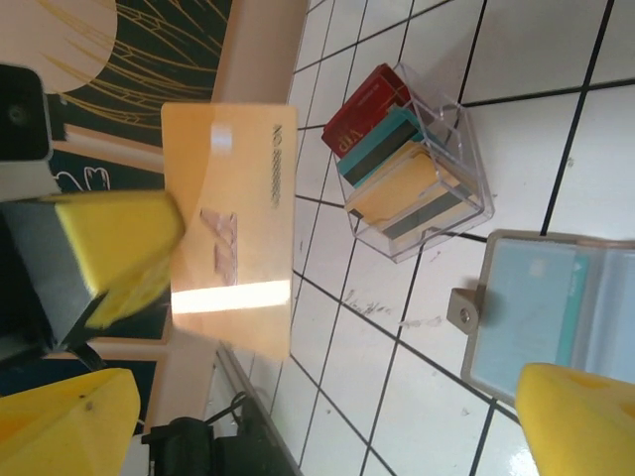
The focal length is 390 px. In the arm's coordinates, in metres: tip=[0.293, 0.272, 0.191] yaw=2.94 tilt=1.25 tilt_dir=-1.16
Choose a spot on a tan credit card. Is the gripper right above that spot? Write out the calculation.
Tan credit card: pixel (230, 154)
Spot straight below the gripper: right of the image
Offset right in the image ≈ -0.018 m
Offset up in the image ≈ 0.071 m
Image right, in the arm's axes = (cos(yaw), sin(yaw)) = (cos(2.94), sin(2.94)) = (-0.980, 0.200)
Image up, in the arm's axes = (-sin(yaw), cos(yaw)) = (-0.200, -0.980)
Move = offset right · image right + offset up · image up = -0.018 · (-0.980, 0.200) + 0.071 · (-0.200, -0.980) = (0.003, -0.073) m
Target = tip + move = (0.293, 0.272) + (0.003, -0.073) = (0.296, 0.199) m
Length of the move = √(0.003² + (-0.073)²) = 0.073 m
Lined up (within 0.02 m)? 0.073 ≥ 0.02, so no
